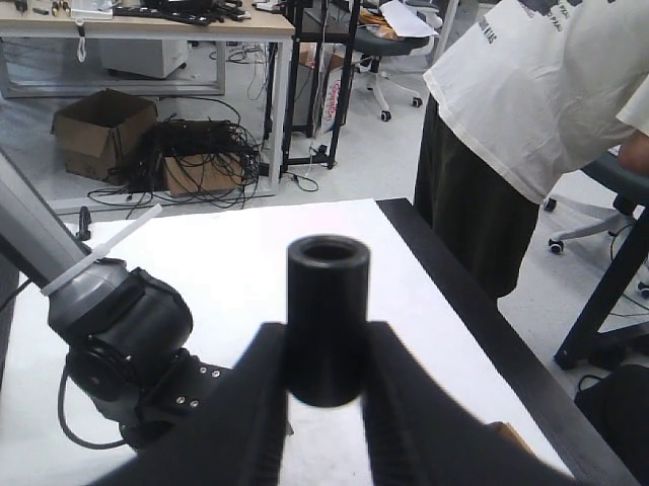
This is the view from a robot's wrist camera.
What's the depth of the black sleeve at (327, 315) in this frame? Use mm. Maybe 104 mm.
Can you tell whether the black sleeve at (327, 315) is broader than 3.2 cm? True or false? False.
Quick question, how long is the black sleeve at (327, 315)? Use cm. I'd say 3.8 cm.
